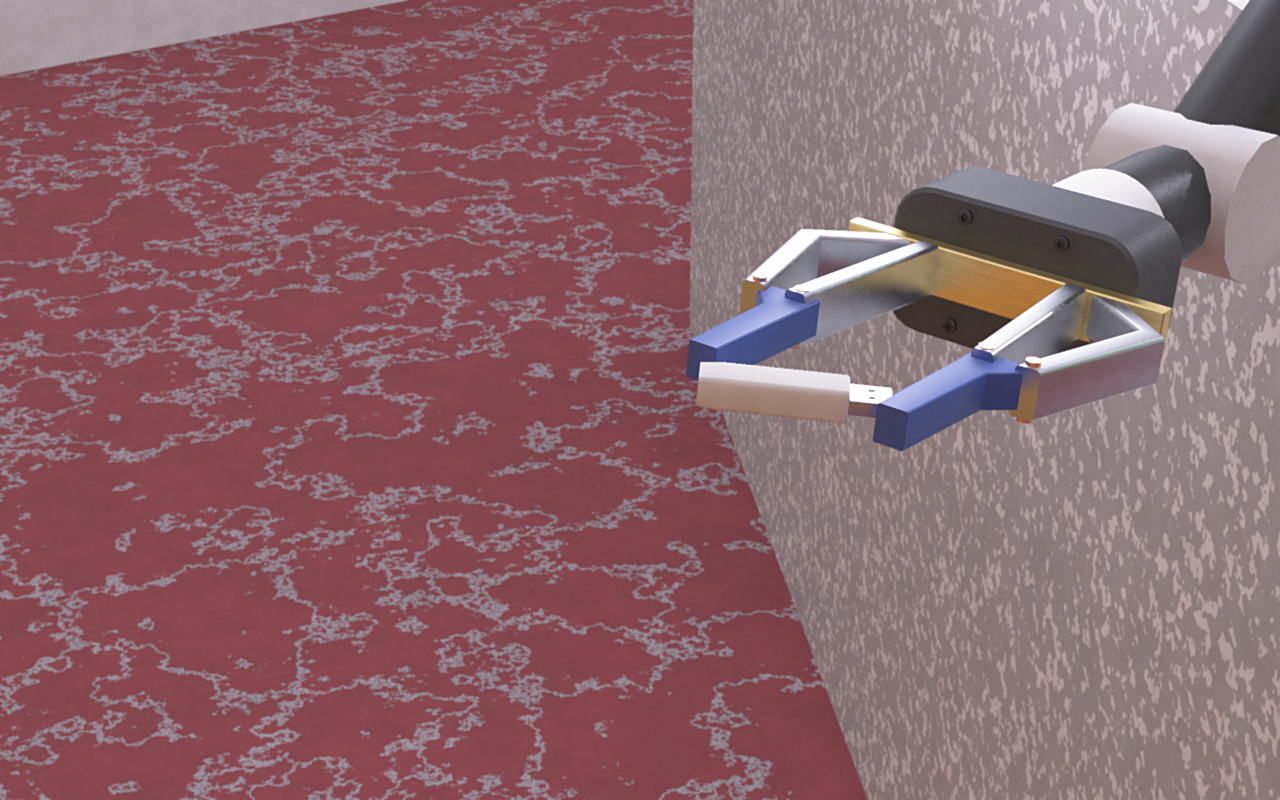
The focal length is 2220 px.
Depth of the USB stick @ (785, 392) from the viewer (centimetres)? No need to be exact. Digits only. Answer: 60
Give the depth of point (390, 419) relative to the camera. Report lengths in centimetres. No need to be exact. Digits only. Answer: 264
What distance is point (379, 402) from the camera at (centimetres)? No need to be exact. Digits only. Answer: 269
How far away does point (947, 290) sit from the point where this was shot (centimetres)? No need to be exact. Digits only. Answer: 72
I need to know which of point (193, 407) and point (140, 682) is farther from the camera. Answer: point (193, 407)
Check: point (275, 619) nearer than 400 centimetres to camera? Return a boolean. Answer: true
